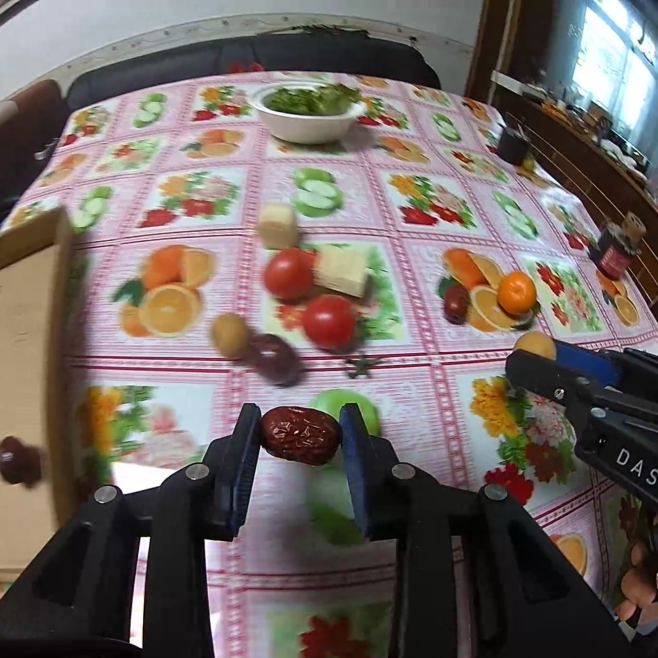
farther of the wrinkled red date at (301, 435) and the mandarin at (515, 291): The mandarin
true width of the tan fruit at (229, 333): 2.4 cm
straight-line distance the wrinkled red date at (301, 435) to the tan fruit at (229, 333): 8.0 cm
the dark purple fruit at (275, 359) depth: 16.2 cm
